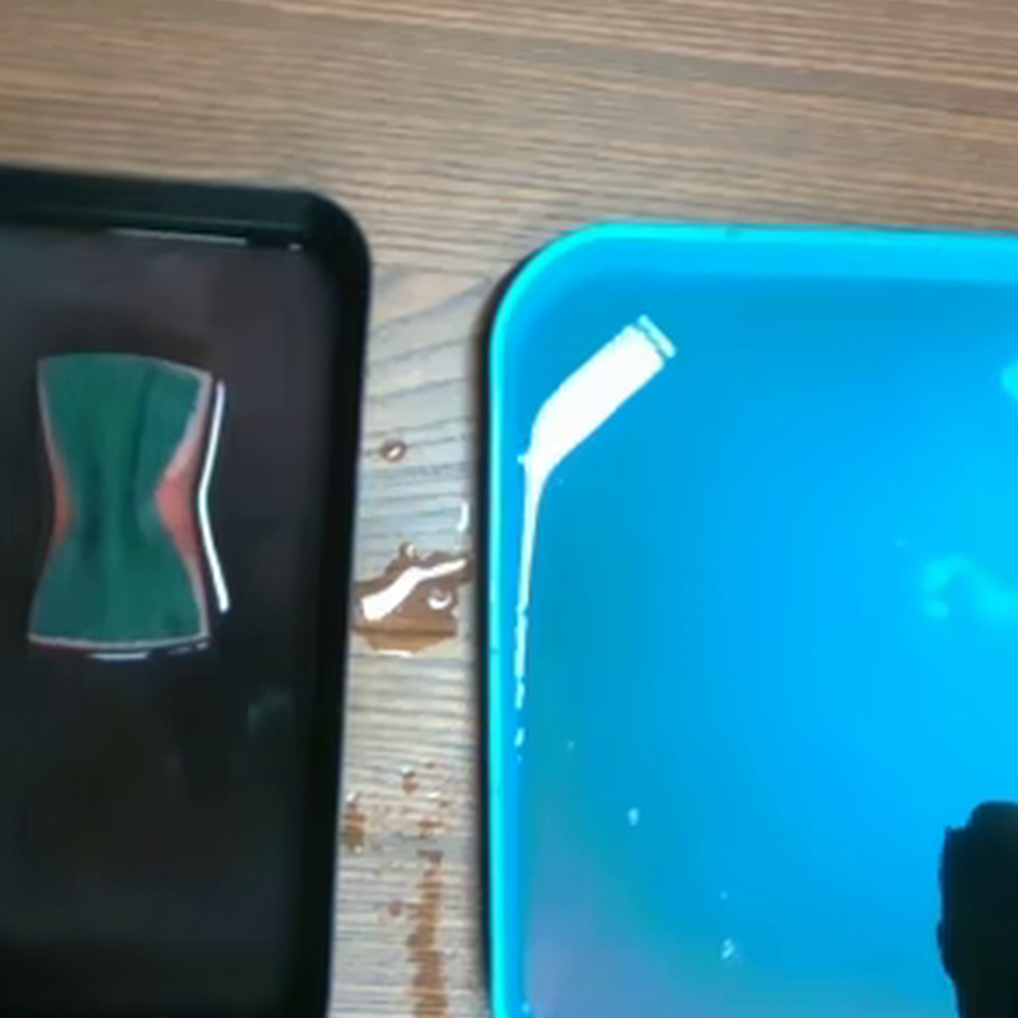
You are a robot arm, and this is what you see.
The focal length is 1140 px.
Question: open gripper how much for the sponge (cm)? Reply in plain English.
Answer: About 4.6 cm, judging by the image.

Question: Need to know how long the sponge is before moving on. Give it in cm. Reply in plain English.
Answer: 9.4 cm end to end.

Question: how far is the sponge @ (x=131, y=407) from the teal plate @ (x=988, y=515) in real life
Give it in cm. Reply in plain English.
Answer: roughly 30.8 cm

